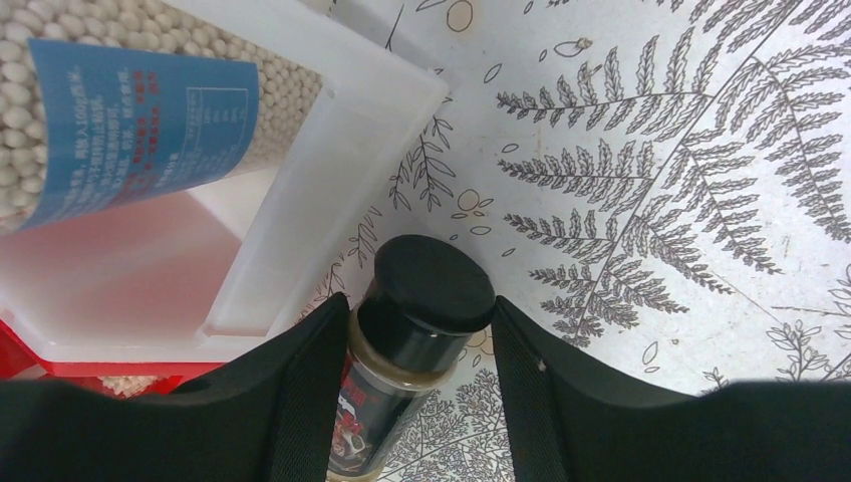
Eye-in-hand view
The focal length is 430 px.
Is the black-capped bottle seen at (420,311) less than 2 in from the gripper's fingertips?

Yep.

